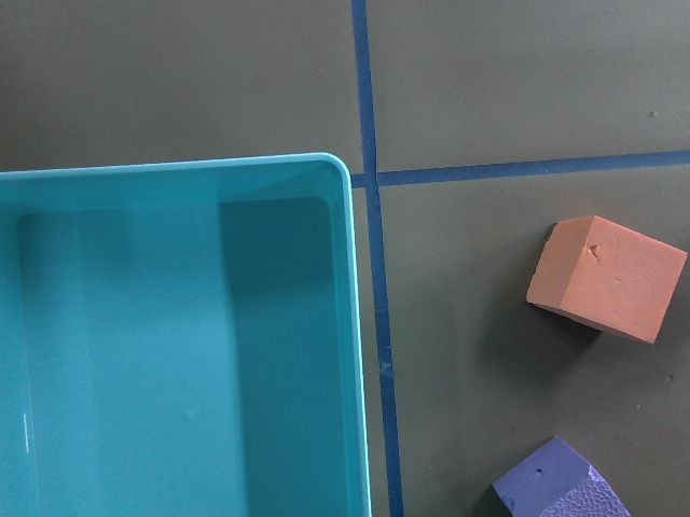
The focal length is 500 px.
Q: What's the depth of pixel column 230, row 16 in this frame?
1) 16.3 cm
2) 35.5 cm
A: 2)
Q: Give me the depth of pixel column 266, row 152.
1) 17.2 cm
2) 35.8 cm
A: 2)
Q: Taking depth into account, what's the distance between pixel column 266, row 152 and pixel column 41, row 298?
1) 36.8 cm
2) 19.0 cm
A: 2)
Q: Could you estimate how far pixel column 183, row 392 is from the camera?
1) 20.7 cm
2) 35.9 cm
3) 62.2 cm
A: 2)
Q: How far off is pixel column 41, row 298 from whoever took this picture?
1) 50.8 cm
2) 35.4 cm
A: 2)
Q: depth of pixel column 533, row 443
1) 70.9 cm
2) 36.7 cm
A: 2)
